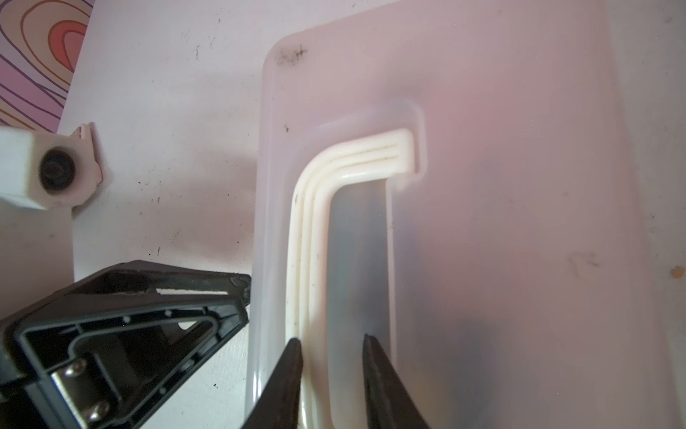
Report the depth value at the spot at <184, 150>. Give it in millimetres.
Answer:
319 mm.
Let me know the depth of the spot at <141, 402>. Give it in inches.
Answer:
4.2 in.
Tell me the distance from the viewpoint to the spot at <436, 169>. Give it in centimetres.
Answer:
9.3 cm.
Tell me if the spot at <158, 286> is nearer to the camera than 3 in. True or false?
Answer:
False.
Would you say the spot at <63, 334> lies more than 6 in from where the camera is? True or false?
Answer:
False.
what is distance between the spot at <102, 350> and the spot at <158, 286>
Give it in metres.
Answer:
0.038 m.
